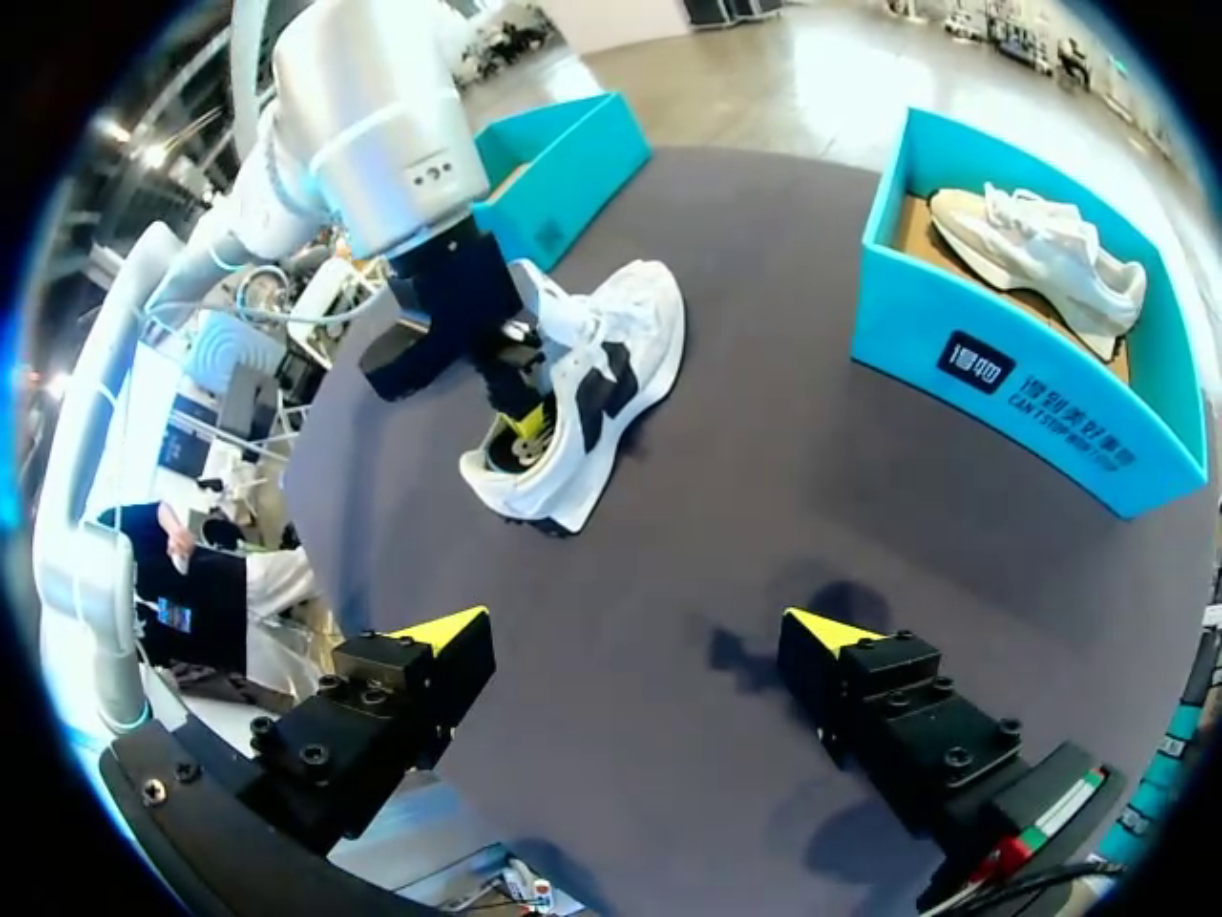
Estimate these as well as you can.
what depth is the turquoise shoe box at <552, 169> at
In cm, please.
41.3 centimetres, roughly.

